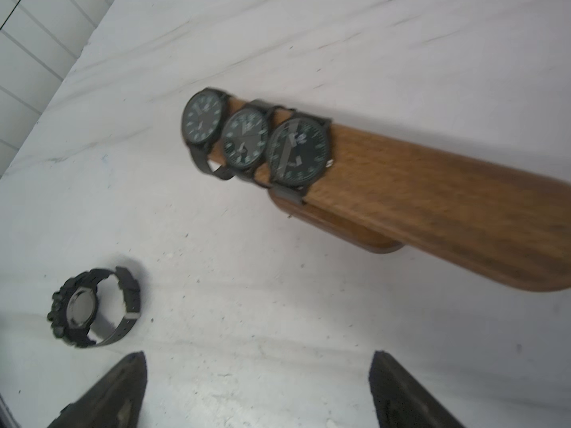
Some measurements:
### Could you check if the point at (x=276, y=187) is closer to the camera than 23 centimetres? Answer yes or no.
yes

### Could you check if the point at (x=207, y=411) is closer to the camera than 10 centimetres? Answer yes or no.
no

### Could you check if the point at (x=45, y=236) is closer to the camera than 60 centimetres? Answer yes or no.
yes

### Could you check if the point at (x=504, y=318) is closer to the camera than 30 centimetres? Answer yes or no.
yes

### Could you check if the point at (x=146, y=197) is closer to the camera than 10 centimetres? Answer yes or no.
no

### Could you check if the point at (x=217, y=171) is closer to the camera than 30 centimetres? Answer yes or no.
yes

